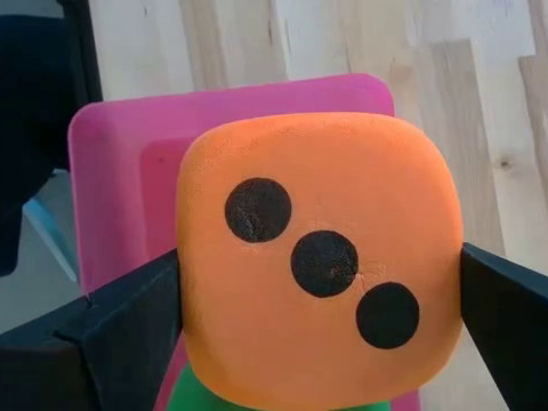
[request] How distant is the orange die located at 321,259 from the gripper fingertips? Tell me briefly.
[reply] Right now, the orange die located at 321,259 is 1.9 centimeters from the gripper tips.
